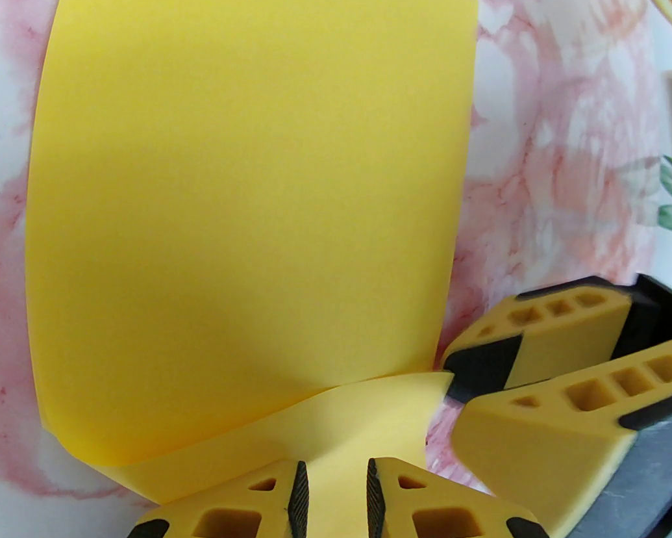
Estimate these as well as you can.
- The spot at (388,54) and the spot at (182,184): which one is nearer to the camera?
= spot at (182,184)
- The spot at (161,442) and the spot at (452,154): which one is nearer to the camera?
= spot at (161,442)
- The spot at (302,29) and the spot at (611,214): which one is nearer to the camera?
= spot at (302,29)
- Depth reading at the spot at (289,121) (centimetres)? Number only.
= 7.4
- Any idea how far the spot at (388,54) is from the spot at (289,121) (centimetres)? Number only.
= 3.0
